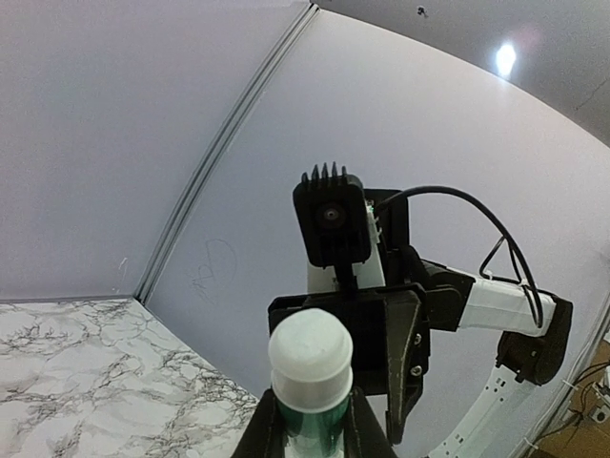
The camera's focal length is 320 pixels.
Distance from the end of the fingers to the glue tube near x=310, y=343, please. (in centimetres) A rough figure will do. Answer in a sentence.
Answer: The gap from the gripper tips to the glue tube is around 5 centimeters.
